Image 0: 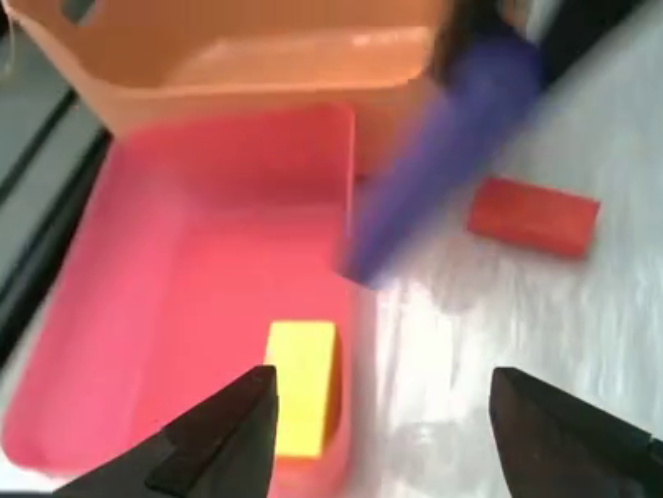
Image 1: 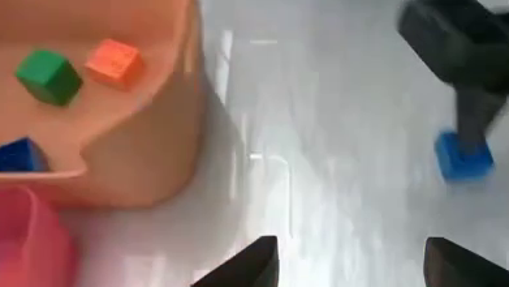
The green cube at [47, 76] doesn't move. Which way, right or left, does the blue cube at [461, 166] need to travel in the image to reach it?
Left.
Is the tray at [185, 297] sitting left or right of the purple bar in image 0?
Left.
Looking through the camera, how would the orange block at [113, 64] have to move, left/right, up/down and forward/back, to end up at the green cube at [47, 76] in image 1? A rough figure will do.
Left by 43 mm / down by 13 mm / back by 16 mm.
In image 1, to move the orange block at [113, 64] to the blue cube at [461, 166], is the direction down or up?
Down.
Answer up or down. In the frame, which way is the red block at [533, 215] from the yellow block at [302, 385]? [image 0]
Up.
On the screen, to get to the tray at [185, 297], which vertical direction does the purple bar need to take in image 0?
Down.
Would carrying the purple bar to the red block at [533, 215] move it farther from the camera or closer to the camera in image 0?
Farther.
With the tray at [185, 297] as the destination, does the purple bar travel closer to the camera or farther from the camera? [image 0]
Farther.
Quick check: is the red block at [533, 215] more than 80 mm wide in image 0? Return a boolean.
False
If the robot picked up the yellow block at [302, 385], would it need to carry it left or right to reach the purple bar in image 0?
Right.
